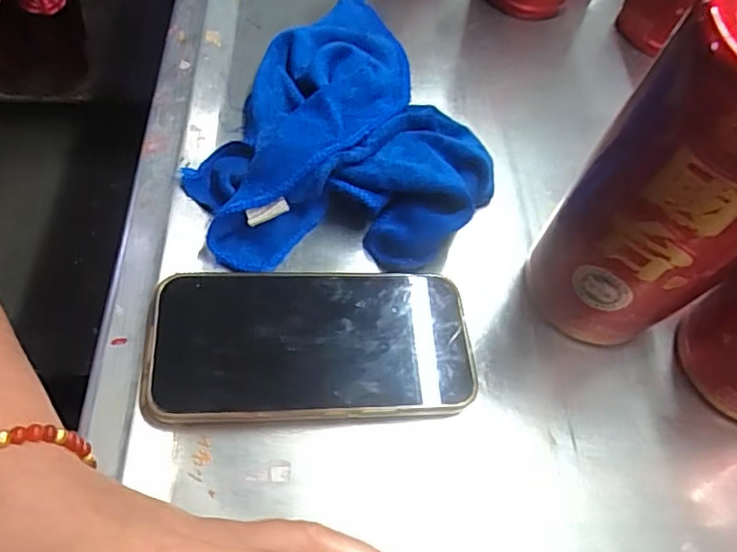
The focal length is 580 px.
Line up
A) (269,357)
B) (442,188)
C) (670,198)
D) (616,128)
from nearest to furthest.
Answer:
(670,198)
(616,128)
(269,357)
(442,188)

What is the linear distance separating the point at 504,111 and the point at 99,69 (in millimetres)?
1112

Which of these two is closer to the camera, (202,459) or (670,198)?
(670,198)

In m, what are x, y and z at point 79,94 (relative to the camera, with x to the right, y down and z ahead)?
(-0.547, -0.344, 1.074)

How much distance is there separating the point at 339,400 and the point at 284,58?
0.792 feet

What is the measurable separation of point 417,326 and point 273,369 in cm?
7.8

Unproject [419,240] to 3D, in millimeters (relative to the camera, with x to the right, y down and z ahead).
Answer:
(28, -20, 324)

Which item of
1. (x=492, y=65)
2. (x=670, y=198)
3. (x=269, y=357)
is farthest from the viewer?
(x=492, y=65)

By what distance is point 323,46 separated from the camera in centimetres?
37.8

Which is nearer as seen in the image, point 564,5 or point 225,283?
point 225,283

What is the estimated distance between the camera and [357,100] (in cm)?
34.6

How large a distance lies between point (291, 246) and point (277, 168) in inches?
1.81

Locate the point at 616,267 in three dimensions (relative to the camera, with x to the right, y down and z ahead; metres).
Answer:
(0.111, -0.004, 0.266)

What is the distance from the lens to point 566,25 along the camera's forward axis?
466 millimetres

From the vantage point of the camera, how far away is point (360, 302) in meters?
0.305

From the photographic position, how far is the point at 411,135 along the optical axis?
342 millimetres

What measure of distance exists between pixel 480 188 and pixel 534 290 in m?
0.071

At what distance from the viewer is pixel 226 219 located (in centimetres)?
31.6

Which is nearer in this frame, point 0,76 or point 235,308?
point 235,308

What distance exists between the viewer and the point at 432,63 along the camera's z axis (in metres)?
0.426

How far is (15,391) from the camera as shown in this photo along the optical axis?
223mm

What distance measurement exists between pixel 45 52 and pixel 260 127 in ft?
2.932

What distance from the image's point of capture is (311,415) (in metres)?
0.274
